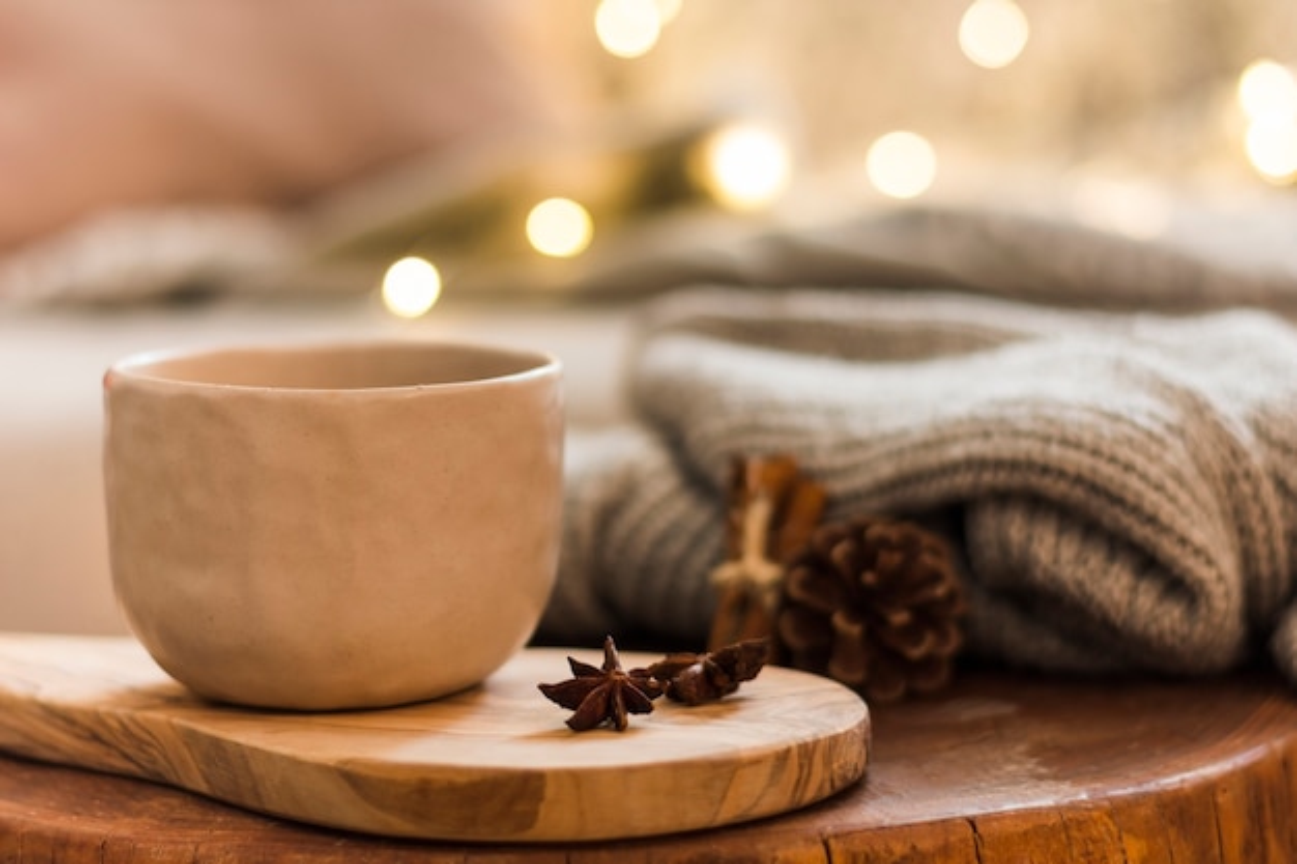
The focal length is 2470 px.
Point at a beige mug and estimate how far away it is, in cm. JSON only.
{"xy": [332, 516], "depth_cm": 51.2}
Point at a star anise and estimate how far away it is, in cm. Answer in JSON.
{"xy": [603, 693], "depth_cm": 51.7}
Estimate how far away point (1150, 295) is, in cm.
81.2
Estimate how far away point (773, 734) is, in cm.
50.5
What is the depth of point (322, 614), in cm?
51.5
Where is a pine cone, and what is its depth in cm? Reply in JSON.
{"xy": [873, 608], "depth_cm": 57.6}
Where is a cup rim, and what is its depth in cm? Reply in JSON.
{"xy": [237, 349], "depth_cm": 57.0}
